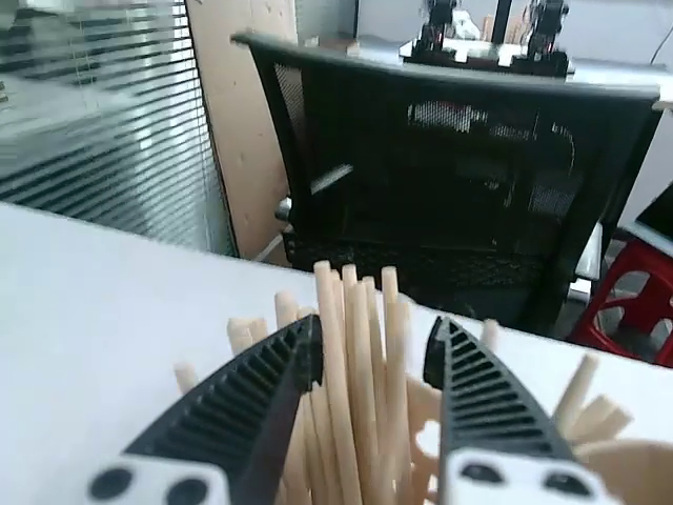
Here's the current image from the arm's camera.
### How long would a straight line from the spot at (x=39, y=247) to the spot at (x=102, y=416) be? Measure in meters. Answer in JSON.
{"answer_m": 0.239}

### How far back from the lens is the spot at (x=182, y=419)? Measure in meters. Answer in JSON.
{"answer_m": 0.093}

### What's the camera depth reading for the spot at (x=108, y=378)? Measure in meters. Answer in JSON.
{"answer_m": 0.339}

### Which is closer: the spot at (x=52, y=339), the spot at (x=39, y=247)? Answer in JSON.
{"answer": "spot at (x=52, y=339)"}

